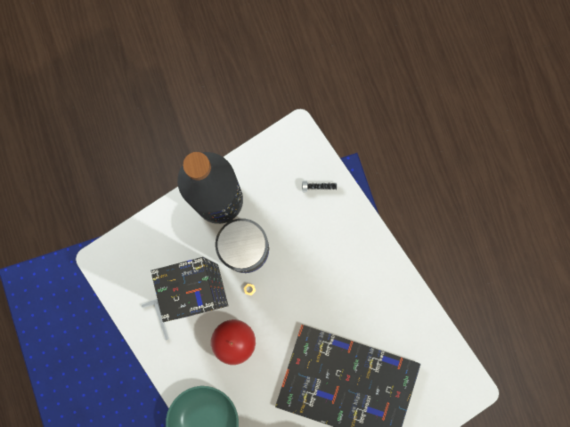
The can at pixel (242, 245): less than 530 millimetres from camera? no
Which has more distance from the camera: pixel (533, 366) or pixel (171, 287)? pixel (533, 366)
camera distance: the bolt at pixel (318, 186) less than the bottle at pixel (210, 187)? no
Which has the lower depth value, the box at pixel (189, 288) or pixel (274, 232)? the box at pixel (189, 288)
